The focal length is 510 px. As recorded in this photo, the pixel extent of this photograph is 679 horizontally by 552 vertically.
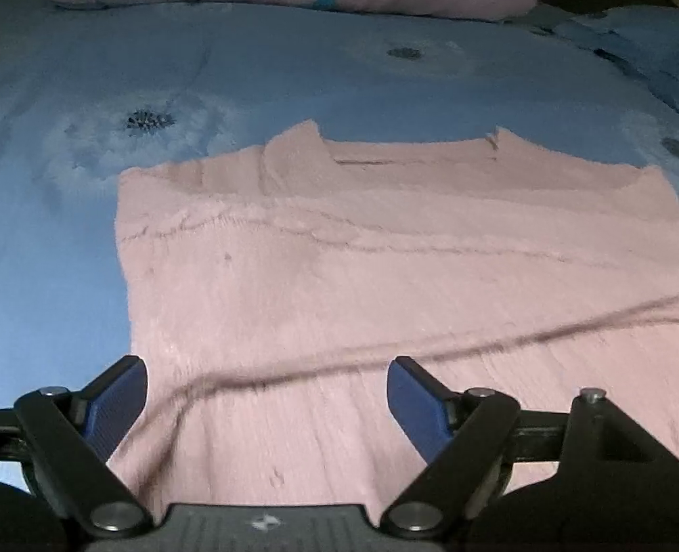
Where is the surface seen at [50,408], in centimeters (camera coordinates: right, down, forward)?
(-5.6, 2.7, 8.6)

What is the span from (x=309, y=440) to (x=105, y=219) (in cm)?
20.7

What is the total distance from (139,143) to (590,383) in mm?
373

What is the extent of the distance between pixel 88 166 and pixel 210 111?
0.416ft

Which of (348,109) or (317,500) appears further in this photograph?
(348,109)

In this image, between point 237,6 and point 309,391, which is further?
point 237,6

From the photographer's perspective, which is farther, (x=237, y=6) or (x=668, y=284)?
(x=237, y=6)

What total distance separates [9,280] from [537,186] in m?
0.392

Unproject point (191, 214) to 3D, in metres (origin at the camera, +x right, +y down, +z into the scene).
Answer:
(-0.082, -0.034, 0.273)

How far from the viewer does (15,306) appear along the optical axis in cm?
25.2

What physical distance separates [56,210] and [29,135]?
0.128 metres

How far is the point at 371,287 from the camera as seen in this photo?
27.1 cm

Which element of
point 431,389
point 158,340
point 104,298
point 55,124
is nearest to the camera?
point 431,389

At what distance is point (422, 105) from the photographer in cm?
48.1

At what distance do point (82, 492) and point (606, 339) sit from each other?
29.5cm

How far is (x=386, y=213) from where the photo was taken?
0.315m

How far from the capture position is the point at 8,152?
1.181ft

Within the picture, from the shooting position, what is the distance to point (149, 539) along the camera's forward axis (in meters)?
0.055

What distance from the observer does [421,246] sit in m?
0.297

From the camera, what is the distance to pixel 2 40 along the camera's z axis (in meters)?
0.582

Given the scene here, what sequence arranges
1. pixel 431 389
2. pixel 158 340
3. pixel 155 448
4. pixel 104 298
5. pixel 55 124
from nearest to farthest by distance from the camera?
pixel 431 389 → pixel 155 448 → pixel 158 340 → pixel 104 298 → pixel 55 124

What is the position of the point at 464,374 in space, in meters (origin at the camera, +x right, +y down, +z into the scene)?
(0.065, 0.051, 0.254)

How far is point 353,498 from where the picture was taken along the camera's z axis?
19.9 cm
